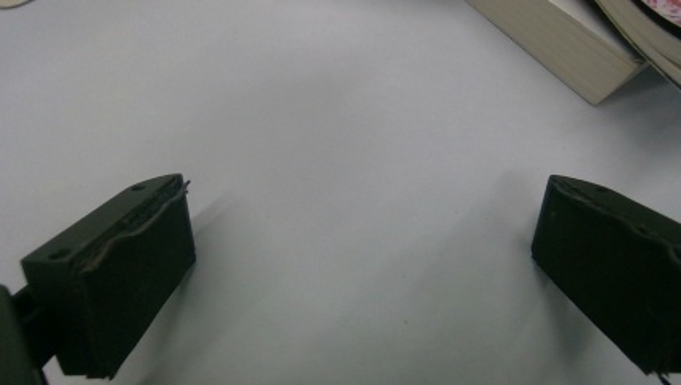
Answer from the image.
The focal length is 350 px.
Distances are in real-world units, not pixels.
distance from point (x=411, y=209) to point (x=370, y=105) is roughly 0.038 meters
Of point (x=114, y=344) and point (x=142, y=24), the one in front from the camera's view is point (x=114, y=344).
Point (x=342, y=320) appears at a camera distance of 0.089 meters.
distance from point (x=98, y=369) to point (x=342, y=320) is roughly 0.052 meters
